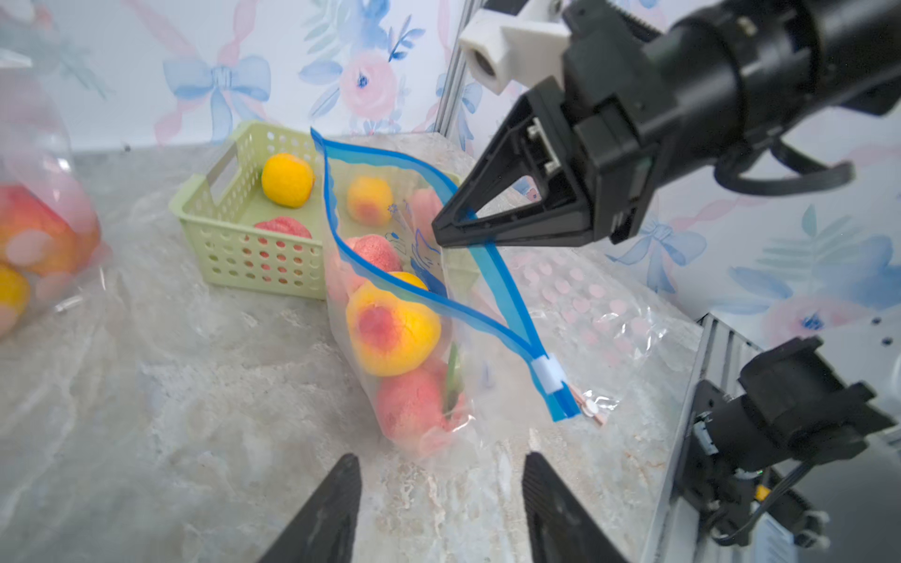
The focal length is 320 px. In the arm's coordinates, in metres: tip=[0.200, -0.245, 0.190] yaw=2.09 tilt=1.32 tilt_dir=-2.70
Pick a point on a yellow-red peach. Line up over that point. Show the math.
Yellow-red peach: pixel (389, 330)
Going straight down, the gripper lands: below the image
Error right in the image ≈ -0.020 m
Error up in the image ≈ 0.078 m
Image right, in the arm's axes = (cos(yaw), sin(yaw)) = (cos(2.09), sin(2.09)) = (-0.496, 0.868)
Image up, in the arm's axes = (-sin(yaw), cos(yaw)) = (-0.868, -0.496)
Move = error right × image right + error up × image up = -0.020 × (-0.496, 0.868) + 0.078 × (-0.868, -0.496) = (-0.058, -0.056) m
New position = tip + move = (0.200, -0.245) + (-0.058, -0.056) = (0.142, -0.301) m
Distance to move = √((-0.058)² + (-0.056)²) = 0.081 m
Lined up to begin with (within 0.02 m)? 0.081 ≥ 0.02, so no
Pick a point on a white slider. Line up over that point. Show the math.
White slider: pixel (550, 373)
Going straight down, the gripper lands: below the image
Error right in the image ≈ 0.048 m
Error up in the image ≈ 0.040 m
Image right, in the arm's axes = (cos(yaw), sin(yaw)) = (cos(2.09), sin(2.09)) = (-0.496, 0.868)
Image up, in the arm's axes = (-sin(yaw), cos(yaw)) = (-0.868, -0.496)
Move = error right × image right + error up × image up = 0.048 × (-0.496, 0.868) + 0.040 × (-0.868, -0.496) = (-0.059, 0.022) m
New position = tip + move = (0.200, -0.245) + (-0.059, 0.022) = (0.141, -0.223) m
Distance to move = √((-0.059)² + 0.022²) = 0.063 m
Lined up to begin with (within 0.02 m)? 0.063 ≥ 0.02, so no
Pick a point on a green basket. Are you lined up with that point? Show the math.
Green basket: pixel (220, 228)
Going straight down, the gripper lands: below the image
Error right in the image ≈ -0.171 m
Error up in the image ≈ 0.194 m
Image right, in the arm's axes = (cos(yaw), sin(yaw)) = (cos(2.09), sin(2.09)) = (-0.496, 0.868)
Image up, in the arm's axes = (-sin(yaw), cos(yaw)) = (-0.868, -0.496)
Move = error right × image right + error up × image up = -0.171 × (-0.496, 0.868) + 0.194 × (-0.868, -0.496) = (-0.084, -0.245) m
New position = tip + move = (0.200, -0.245) + (-0.084, -0.245) = (0.116, -0.490) m
Distance to move = √((-0.084)² + (-0.245)²) = 0.259 m
Lined up (within 0.02 m)? 0.259 ≥ 0.02, so no
